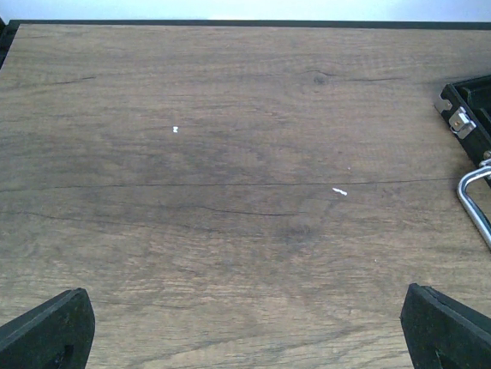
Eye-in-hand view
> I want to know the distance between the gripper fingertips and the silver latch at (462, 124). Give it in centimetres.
34.3
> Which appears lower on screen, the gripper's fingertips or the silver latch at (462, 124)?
the gripper's fingertips
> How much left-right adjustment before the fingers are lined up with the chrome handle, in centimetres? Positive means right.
23.1
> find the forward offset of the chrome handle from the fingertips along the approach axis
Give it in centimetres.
22.2
